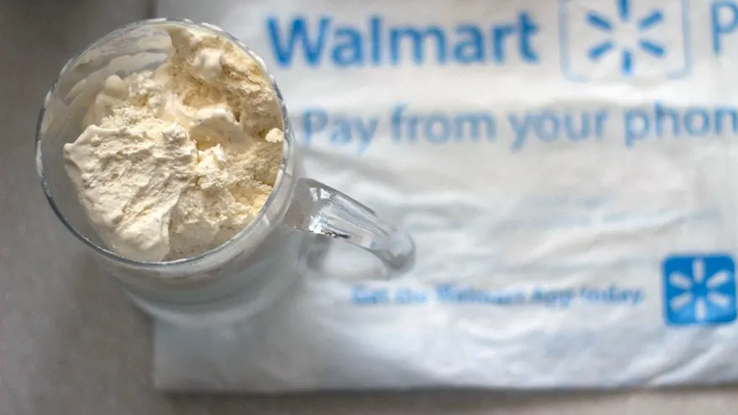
<question>What would you say the width of the vanilla ice cream scoop is? Give it in cm. Digits only.</question>
<answer>7.2</answer>
<question>What would you say the width of the mug rim is? Give it in cm. Digits only.</question>
<answer>7.8</answer>
<question>How far is it from the mug handle located at (348,227) over to the vanilla ice cream scoop located at (179,150)? Give it in cm. Digits only.</question>
<answer>6.4</answer>
<question>How far off is the mug handle from whoever took this picture? Give it in cm. Digits only.</question>
<answer>37.9</answer>
